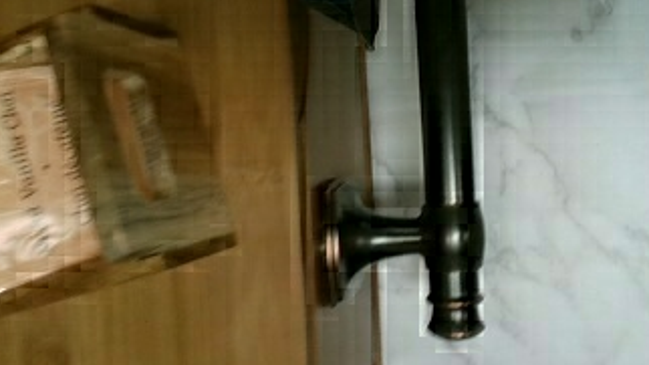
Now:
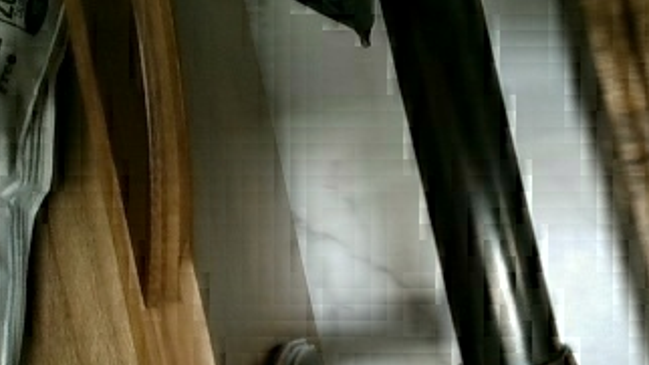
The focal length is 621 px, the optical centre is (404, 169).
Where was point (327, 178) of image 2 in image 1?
[511, 90]
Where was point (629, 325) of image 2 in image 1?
out of view
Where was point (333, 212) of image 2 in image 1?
[512, 112]
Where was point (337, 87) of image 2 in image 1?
[527, 31]
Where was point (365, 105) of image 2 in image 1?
[544, 45]
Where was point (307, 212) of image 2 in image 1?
[495, 110]
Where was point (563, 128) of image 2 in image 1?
out of view
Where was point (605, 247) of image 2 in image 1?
out of view
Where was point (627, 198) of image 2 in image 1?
out of view
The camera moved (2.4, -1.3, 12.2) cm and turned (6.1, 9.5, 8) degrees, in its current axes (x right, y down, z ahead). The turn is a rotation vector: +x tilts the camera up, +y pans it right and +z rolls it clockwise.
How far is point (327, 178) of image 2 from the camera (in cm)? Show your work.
Match in image 1: (511, 90)
Lens distortion: small
Corrected for the turn = (511, 90) rotated by (-6.1, -9.5, -8) degrees = (400, 150)
Shift in x = 400 - 327 = 73 px
Pixels from centre = 400 - 404 = -4 px
Depth = (focal length × move right - pixels from centre × move ahead) / shift = (621 × 2.4 - (-4) × 12.2) / 73 = (1490.4 - (-48.8)) / 73 = 1539.2 / 73 = 21.1 cm
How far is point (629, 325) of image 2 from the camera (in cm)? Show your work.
Match in image 1: out of view, so can't triangulate
Depth by eye ≈ 20.6 cm
